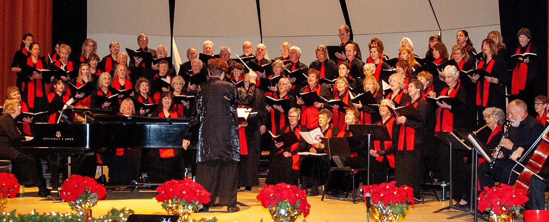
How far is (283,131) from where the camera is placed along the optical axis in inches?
360

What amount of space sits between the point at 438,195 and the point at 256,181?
2.35 m

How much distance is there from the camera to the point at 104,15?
12.5 meters

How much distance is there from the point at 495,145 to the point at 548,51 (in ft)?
9.79

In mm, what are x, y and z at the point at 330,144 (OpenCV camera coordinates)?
(672, 405, 8062)

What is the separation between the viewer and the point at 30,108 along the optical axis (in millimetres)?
9664

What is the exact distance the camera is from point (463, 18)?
451 inches

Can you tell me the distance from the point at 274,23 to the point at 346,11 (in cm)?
145

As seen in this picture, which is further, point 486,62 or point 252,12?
point 252,12

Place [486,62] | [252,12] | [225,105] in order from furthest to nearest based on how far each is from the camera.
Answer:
[252,12], [486,62], [225,105]

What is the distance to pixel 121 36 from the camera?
12.6m

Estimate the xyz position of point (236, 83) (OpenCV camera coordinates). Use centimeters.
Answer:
(-52, -38, 915)

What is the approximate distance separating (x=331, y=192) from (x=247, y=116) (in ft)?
4.92

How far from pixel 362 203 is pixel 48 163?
4.07 m

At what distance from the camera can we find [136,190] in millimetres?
8641

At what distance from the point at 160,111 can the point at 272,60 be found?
89.1 inches

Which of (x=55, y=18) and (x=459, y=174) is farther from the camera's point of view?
(x=55, y=18)

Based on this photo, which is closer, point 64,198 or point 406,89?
point 64,198

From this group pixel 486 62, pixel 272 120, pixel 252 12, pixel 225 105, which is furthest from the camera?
pixel 252 12

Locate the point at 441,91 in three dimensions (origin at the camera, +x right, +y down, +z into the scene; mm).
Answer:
(2068, -247, 8250)

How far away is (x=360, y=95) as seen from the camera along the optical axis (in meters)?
7.91

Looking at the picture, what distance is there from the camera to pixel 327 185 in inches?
325

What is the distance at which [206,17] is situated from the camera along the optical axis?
42.9 feet
